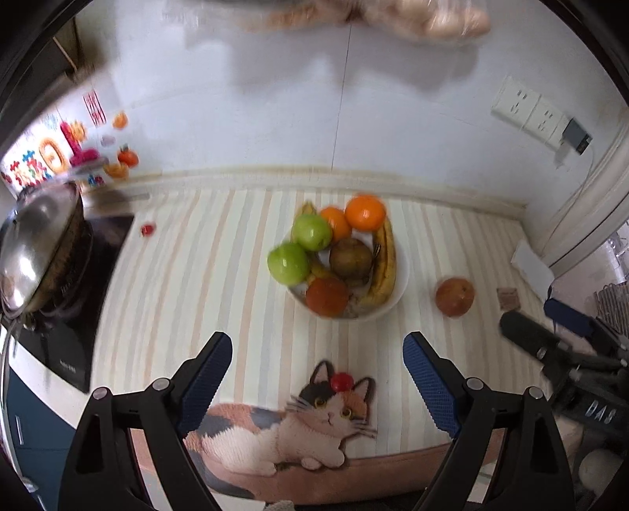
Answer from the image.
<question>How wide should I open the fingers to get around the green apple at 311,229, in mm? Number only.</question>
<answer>59</answer>
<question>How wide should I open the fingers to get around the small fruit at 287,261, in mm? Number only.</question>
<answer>54</answer>
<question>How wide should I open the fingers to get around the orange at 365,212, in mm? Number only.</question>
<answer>61</answer>
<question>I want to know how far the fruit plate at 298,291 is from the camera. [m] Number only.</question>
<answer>0.350</answer>
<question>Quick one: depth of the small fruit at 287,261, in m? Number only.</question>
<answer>0.309</answer>
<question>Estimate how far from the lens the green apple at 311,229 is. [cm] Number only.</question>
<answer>32.2</answer>
